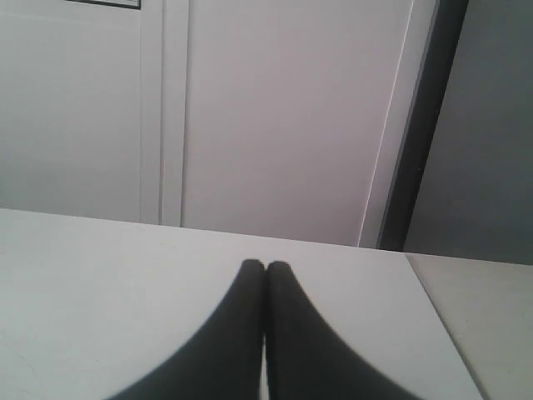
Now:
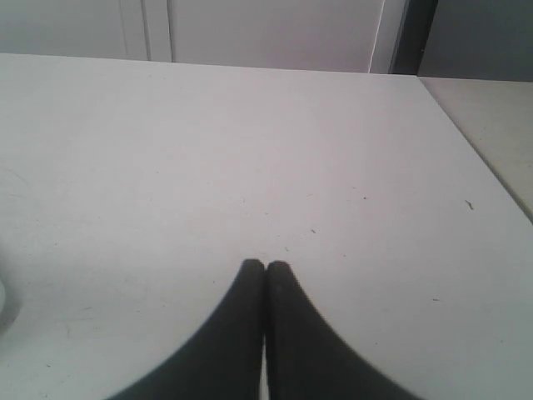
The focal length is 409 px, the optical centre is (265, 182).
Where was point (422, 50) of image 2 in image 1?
[409, 208]
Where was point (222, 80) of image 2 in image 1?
[224, 248]
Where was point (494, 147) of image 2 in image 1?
[472, 342]
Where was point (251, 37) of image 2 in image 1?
[253, 184]
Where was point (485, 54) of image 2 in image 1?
[467, 217]
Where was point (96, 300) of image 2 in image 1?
out of view
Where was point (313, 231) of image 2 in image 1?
out of view
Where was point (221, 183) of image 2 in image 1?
hidden
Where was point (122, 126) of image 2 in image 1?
[127, 303]
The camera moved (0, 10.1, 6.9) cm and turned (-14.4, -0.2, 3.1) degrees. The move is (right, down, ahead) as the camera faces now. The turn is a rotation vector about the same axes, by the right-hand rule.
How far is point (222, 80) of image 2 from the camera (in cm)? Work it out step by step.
Same point in image 1: (224, 248)
Lens distortion: small
Without the rotation = (224, 248) rotated by (14.4, 0.2, -3.1) degrees = (227, 147)
Shift in y = 147 - 80 = 67 px
Pixels from centre = 147 - 182 = -35 px
Depth = (focal length × move down - pixels from centre × move ahead) / shift = (409 × 10.1 - (-35) × 6.9) / 67 = (4130.9 - (-241.5)) / 67 = 4372.4 / 67 = 65.3 cm
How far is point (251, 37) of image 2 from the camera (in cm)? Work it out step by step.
Same point in image 1: (253, 184)
Lens distortion: small
Without the rotation = (253, 184) rotated by (14.4, 0.2, -3.1) degrees = (251, 80)
Shift in y = 80 - 37 = 43 px
Pixels from centre = 80 - 182 = -102 px
Depth = (focal length × move down - pixels from centre × move ahead) / shift = (409 × 10.1 - (-102) × 6.9) / 43 = (4130.9 - (-703.8)) / 43 = 4834.7 / 43 = 112.4 cm
